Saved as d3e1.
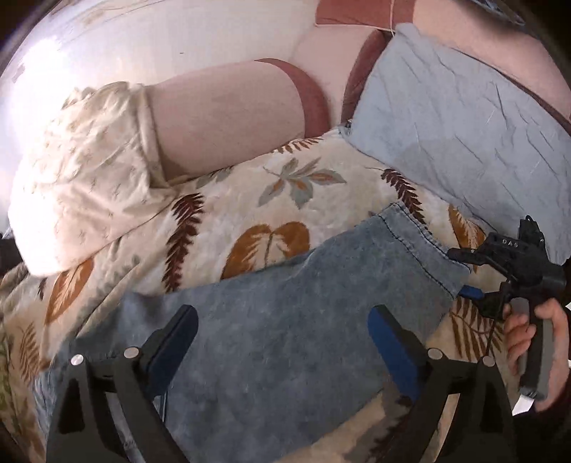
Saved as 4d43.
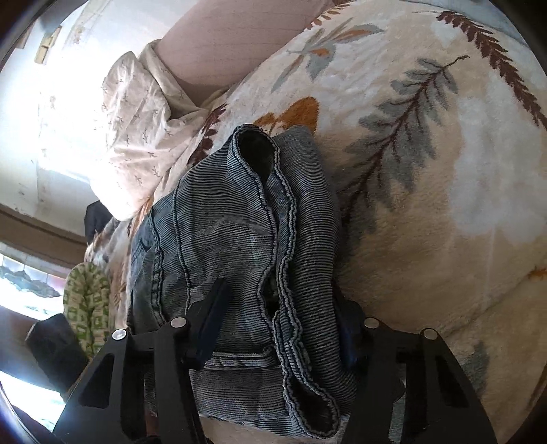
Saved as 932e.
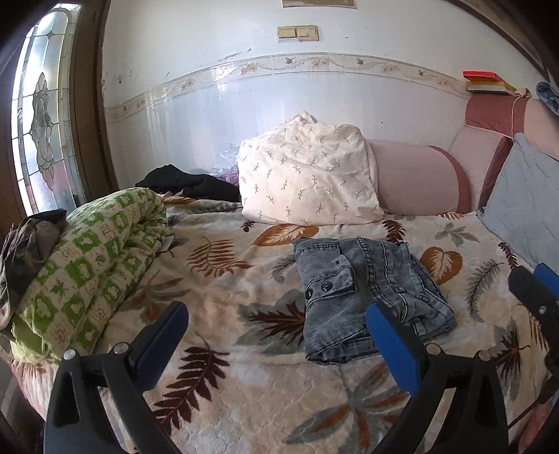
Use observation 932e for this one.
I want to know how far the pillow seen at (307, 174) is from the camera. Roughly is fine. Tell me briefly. Approximately 51 centimeters.
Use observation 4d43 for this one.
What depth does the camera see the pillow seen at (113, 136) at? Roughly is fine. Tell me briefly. About 31 centimeters.
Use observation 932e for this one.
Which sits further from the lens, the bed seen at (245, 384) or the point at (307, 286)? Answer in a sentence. I think the point at (307, 286).
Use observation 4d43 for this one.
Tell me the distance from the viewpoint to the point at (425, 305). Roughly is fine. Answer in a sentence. Its depth is about 7 centimeters.
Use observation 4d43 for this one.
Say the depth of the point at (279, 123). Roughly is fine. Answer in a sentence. It's about 18 centimeters away.
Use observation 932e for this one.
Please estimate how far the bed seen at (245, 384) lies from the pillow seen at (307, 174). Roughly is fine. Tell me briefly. Roughly 46 centimeters in a straight line.
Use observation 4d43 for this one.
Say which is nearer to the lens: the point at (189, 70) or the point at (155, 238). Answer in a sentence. The point at (155, 238) is closer.
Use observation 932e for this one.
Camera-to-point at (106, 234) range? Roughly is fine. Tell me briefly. Maybe 28 centimeters.
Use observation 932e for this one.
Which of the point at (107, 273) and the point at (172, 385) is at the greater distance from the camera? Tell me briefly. The point at (107, 273), I'd say.
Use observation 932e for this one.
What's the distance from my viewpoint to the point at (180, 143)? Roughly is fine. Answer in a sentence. It's 87 centimeters away.
